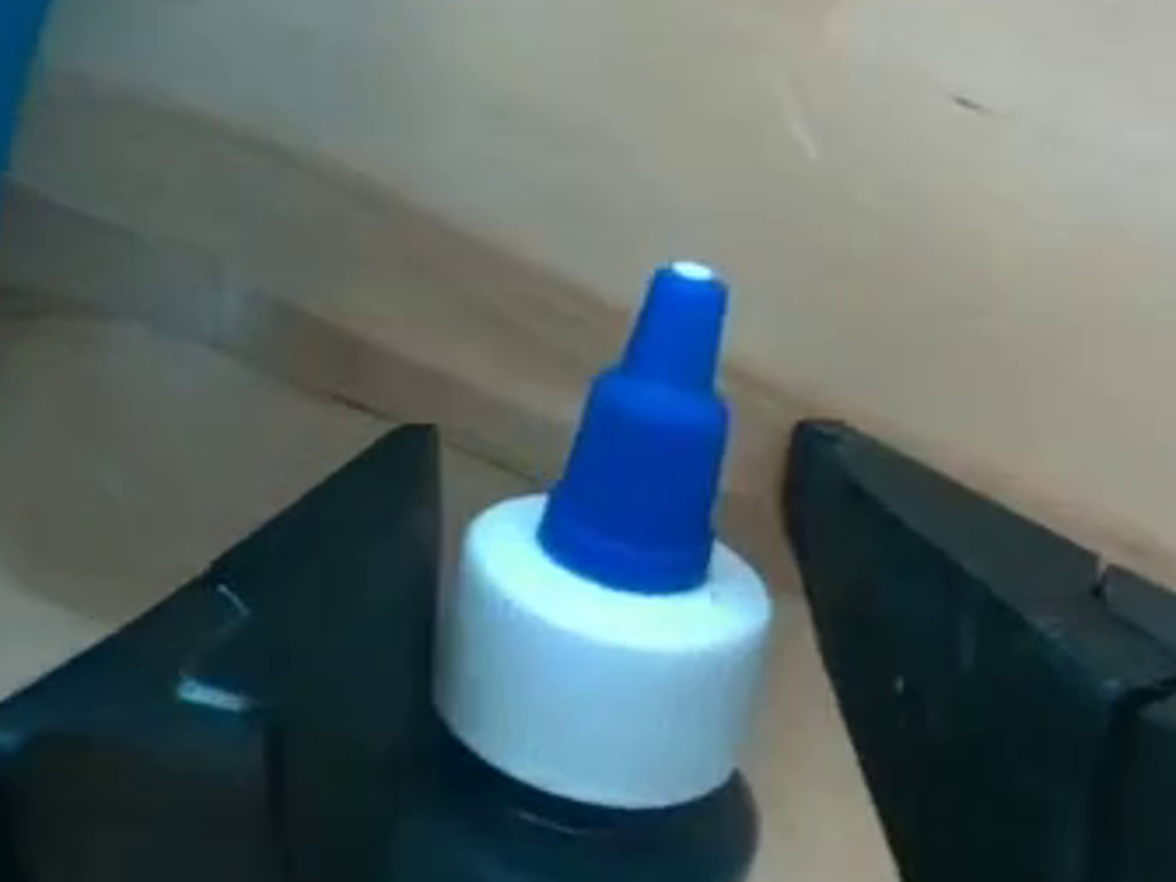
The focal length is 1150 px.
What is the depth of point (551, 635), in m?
0.085
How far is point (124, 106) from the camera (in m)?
0.113
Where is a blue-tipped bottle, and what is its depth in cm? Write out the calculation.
Position in the image: (586, 824)
Edge pixels: (451, 588), (769, 607)
Apparent size = sqrt((769 - 451)**2 + (607 - 588)**2) = 319 px
True size ~ 2.6 cm
Depth = focal length * true size / apparent size = 1150 * 2.6 / 319 = 9.4 cm
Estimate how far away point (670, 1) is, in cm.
10.3
